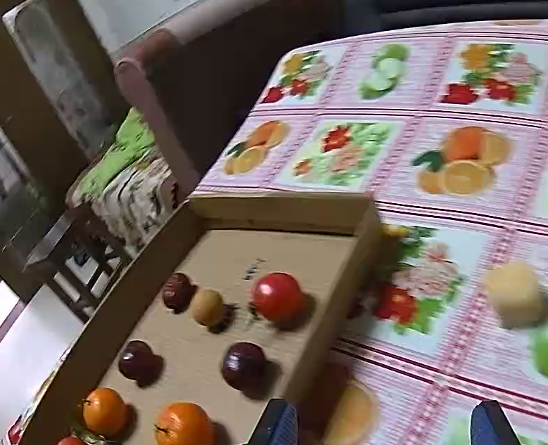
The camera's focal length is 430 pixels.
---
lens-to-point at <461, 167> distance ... 12.6 inches
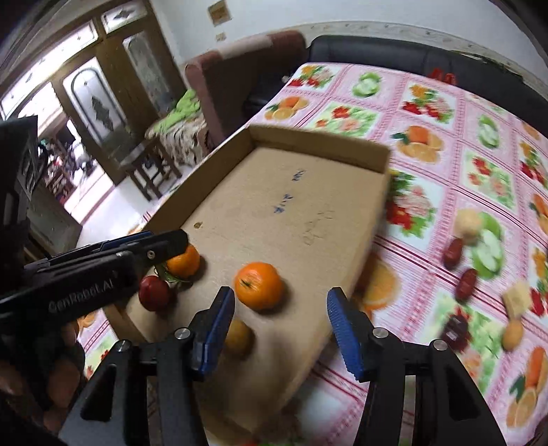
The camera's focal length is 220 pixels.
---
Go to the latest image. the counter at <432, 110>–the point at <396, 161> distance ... 6.6 inches
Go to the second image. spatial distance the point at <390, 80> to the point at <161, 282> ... 19.1 inches
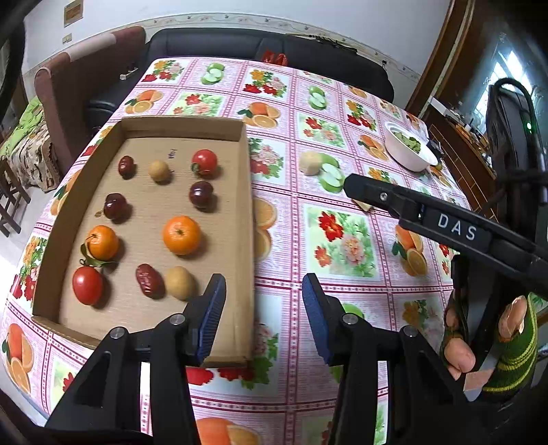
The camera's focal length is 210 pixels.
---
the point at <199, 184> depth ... 8.4 inches
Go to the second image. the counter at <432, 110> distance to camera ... 10.2 inches
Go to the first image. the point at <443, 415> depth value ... 7.4 inches
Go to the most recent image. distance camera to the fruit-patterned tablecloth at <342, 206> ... 10.9 inches
